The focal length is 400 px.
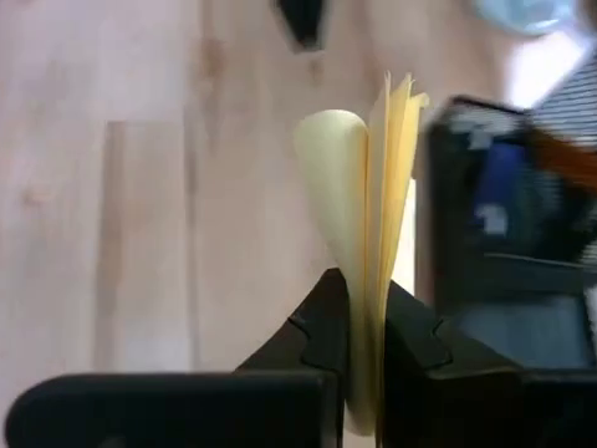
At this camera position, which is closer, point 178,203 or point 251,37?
point 178,203

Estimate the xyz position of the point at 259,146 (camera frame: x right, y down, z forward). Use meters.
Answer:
(-0.023, -0.046, 0.241)

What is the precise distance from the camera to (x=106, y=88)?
238 mm

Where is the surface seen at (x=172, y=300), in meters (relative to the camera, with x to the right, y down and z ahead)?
(-0.062, 0.037, 0.202)

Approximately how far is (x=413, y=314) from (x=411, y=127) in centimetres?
4.6

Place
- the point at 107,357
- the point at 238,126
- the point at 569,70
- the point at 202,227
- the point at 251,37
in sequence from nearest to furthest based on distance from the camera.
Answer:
1. the point at 107,357
2. the point at 202,227
3. the point at 238,126
4. the point at 251,37
5. the point at 569,70

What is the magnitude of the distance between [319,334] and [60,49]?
25.4cm

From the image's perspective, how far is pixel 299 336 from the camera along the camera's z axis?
6.9 cm

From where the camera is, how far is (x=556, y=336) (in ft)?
0.738

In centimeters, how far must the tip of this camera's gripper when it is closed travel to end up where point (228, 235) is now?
12.3

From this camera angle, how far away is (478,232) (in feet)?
0.658

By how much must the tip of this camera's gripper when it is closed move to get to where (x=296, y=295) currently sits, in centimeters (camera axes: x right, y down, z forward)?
(-1.8, 2.0, 10.5)

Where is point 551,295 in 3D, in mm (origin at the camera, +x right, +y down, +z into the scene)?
(151, 43, 231)

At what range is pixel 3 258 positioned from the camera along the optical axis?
19.7 centimetres

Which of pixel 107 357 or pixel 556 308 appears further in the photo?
pixel 556 308

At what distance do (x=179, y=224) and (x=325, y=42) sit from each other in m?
0.162

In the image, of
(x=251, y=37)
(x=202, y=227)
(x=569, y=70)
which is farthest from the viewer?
(x=569, y=70)

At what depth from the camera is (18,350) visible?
7.28 inches

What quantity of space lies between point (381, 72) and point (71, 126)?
7.69 inches

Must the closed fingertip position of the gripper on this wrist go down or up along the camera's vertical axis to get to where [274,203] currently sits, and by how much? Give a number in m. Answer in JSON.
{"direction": "up", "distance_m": 0.029}

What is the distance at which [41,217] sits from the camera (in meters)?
0.207

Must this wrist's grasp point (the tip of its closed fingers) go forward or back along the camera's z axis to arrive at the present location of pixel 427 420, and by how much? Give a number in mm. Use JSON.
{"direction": "back", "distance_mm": 49}

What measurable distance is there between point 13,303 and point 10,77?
127 mm

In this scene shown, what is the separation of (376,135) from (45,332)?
17.6cm

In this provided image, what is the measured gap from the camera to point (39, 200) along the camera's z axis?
21.0 cm

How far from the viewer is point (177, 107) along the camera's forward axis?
241 mm
